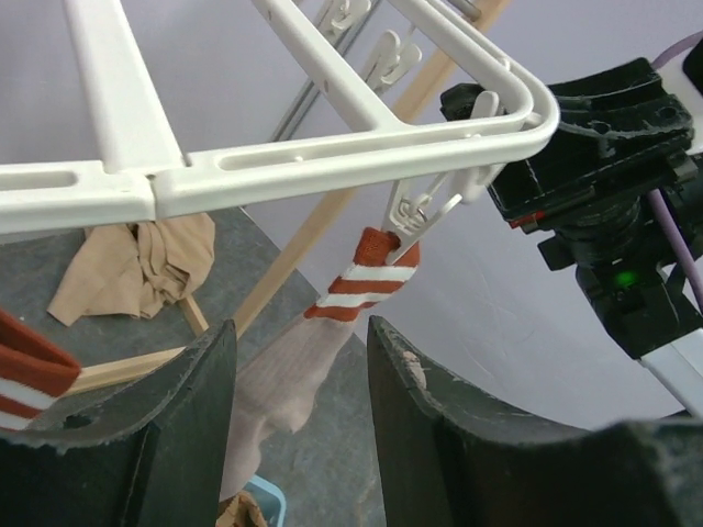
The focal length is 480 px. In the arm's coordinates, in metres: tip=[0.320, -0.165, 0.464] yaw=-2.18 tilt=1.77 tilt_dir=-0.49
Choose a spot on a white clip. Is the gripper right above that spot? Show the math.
White clip: at (393, 59)
Going straight down, the gripper lands: below the image
Gap right in the image ≈ 0.036 m
Gap up in the image ≈ 0.209 m
Image right, in the arm's axes = (cos(yaw), sin(yaw)) = (cos(-2.18), sin(-2.18)) = (-0.572, -0.820)
Image up, in the arm's axes = (-sin(yaw), cos(yaw)) = (0.820, -0.572)
Move = gap right × image right + gap up × image up = 0.036 × (-0.572, -0.820) + 0.209 × (0.820, -0.572) = (0.151, -0.149) m
Target = tip + move = (0.320, -0.165) + (0.151, -0.149) = (0.471, -0.314) m
Distance to move = √(0.151² + (-0.149)²) = 0.212 m
Lined up (within 0.02 m)? 0.212 ≥ 0.02, so no
